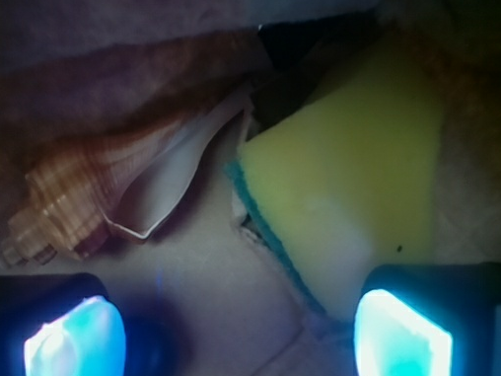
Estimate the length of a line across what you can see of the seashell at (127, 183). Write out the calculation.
Physical size: about 3.0 cm
Edge pixels: (112, 136), (145, 239)
Apparent size = sqrt((145 - 112)^2 + (239 - 136)^2) = 108 px
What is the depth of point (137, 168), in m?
0.09
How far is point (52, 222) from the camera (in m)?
0.08
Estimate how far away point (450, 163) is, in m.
0.09
